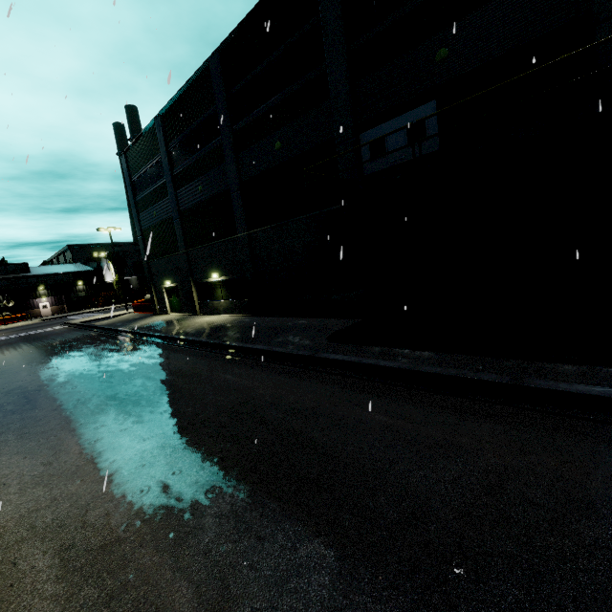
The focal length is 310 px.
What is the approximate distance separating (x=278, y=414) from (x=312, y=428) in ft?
3.23

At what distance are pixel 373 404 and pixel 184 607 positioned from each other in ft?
13.8

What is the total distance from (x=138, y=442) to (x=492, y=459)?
6.08 m

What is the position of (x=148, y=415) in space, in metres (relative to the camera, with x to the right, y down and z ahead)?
(-3.65, 2.54, 7.10)

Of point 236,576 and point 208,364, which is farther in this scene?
point 208,364

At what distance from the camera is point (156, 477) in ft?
15.6

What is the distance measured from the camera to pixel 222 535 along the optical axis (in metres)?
3.53

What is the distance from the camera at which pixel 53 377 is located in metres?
11.9

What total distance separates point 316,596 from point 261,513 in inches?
47.4

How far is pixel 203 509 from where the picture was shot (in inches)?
157

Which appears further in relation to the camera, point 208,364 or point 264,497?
point 208,364

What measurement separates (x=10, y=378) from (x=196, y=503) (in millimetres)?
13876

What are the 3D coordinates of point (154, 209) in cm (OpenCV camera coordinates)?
(-1306, -828, 2636)

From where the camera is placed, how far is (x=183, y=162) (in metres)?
22.0

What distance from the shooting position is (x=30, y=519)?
424 centimetres

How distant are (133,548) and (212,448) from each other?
1871mm

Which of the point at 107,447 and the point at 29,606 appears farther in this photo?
the point at 107,447

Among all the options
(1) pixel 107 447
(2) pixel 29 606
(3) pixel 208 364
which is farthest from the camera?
(3) pixel 208 364

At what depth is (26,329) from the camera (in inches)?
1411

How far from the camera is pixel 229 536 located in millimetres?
3500

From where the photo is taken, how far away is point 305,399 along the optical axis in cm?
677

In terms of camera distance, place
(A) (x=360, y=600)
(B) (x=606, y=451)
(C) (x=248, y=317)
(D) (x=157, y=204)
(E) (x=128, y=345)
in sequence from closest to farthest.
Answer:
(A) (x=360, y=600) → (B) (x=606, y=451) → (E) (x=128, y=345) → (C) (x=248, y=317) → (D) (x=157, y=204)

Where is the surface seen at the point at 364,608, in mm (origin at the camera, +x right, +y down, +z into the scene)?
(499, 2567, 2596)
